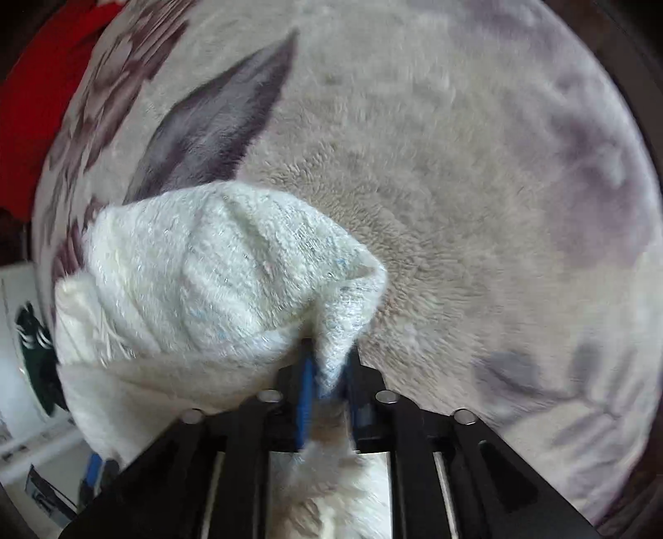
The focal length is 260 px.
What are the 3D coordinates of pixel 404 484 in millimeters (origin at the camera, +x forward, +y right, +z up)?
(42, 17, -46)

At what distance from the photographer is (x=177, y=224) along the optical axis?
11.8 centimetres

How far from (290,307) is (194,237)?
0.200 feet

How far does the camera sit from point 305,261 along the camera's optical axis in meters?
0.104

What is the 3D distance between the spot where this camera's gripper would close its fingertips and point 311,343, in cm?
3.4

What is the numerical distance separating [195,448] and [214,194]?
4.46 inches

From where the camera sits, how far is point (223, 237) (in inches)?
4.39

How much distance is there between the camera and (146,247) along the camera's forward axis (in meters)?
0.119

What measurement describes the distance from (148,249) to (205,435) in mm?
111

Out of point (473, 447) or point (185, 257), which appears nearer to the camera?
point (473, 447)

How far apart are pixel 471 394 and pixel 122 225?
23.0 cm

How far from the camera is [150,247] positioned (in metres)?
0.119

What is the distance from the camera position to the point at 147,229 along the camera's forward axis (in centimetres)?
12.0

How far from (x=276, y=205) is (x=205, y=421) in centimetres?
9.0

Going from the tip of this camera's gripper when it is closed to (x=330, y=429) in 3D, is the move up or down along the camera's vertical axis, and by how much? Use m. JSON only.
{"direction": "down", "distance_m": 0.025}

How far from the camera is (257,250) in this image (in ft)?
0.355

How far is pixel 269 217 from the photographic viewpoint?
4.23 inches

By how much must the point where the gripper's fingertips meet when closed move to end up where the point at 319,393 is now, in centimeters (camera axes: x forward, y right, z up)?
(-3.8, -0.5, -0.6)

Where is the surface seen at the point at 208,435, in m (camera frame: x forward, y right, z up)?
(0.058, -0.035, -0.044)

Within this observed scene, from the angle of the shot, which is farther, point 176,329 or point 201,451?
point 176,329

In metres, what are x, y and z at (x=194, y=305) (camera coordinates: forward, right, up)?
(0.108, -0.063, -0.011)

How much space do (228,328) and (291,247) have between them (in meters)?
0.045

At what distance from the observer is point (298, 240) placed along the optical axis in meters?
0.106

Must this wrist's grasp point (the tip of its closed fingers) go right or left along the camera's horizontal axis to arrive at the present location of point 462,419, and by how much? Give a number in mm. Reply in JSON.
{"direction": "right", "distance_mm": 38}

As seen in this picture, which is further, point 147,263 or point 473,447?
point 147,263
